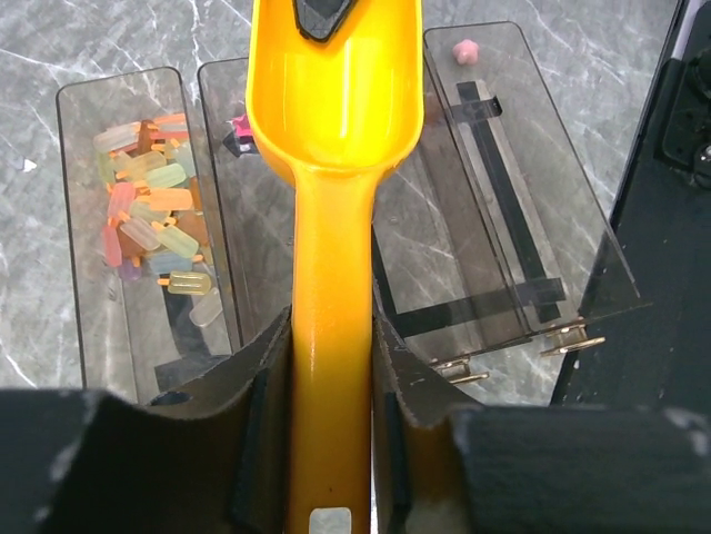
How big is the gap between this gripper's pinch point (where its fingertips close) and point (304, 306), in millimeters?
29

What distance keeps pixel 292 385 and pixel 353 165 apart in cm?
8.5

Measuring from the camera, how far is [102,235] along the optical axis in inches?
12.10

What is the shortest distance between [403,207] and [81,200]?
0.238 m

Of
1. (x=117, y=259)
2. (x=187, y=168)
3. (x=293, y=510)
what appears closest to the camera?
(x=293, y=510)

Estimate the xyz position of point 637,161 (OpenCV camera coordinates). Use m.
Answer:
(0.240, -0.091, 0.365)

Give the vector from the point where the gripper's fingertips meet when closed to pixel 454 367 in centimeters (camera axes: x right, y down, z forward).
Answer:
(7.4, 4.9, 14.5)

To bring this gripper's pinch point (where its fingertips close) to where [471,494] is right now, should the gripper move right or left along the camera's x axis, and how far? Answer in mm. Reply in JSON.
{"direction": "right", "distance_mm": 16}

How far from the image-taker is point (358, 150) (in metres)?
0.164

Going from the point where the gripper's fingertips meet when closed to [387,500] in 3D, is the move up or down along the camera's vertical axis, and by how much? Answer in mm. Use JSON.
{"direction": "down", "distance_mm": 24}

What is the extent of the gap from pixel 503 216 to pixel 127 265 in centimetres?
28.0

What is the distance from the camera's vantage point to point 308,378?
11.6 centimetres

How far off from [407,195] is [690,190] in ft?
0.793

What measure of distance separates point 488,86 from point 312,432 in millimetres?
356

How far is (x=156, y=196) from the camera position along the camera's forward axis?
308 millimetres

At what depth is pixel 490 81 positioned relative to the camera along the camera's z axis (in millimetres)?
379

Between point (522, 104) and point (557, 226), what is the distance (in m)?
0.115

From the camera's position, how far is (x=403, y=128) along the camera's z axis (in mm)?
154

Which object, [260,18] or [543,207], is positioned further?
[543,207]

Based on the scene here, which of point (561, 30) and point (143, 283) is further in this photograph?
point (561, 30)

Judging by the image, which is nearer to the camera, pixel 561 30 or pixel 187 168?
pixel 187 168

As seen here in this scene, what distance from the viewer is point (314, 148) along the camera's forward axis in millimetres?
165

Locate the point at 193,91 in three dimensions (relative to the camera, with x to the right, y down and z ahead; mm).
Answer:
(-131, -145, 352)

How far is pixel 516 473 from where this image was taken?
0.031 m

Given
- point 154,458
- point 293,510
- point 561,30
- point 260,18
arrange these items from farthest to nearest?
point 561,30 > point 260,18 > point 293,510 > point 154,458

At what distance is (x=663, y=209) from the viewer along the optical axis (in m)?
0.352

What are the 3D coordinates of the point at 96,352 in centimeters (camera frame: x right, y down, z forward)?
(-17.0, 5.4, 28.4)
